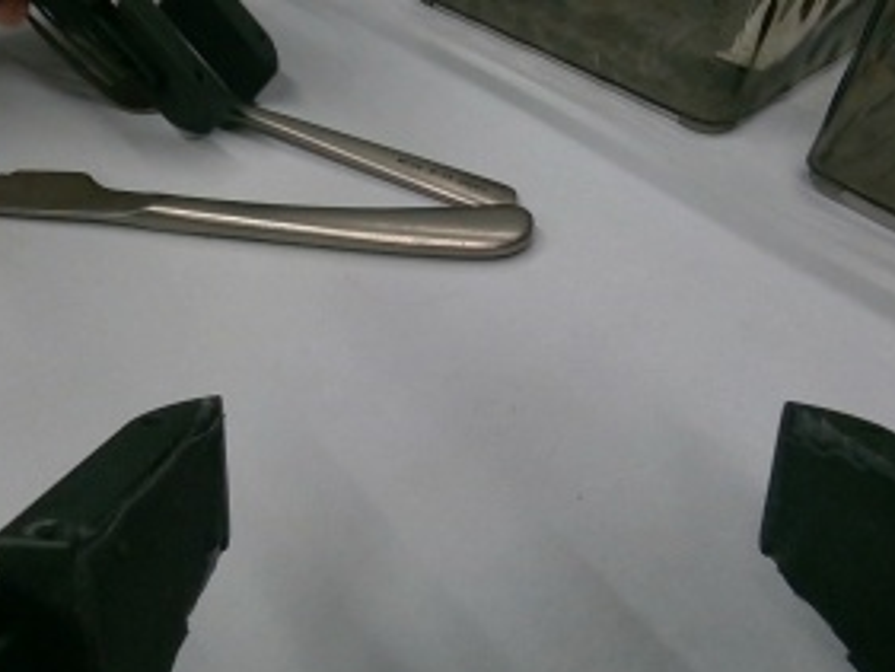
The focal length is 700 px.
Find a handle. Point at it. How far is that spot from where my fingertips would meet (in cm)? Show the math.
Where the fingertips would meet: at (480, 422), depth: about 11.2 cm
Handle: at (434, 230), depth: about 18.2 cm
Ahead = object depth - fingertip depth = 18.2 - 11.2 = 7.0 cm
Right of the fingertips: about -0.7 cm
Down from the fingertips: about -4.6 cm
Distance = sqrt(ahead^2 + right^2 + down^2) = sqrt(7.0^2 + (-0.7)^2 + (-4.6)^2) = 8.4 cm
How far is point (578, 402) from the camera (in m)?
0.15
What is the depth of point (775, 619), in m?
0.12
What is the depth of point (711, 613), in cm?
12.0
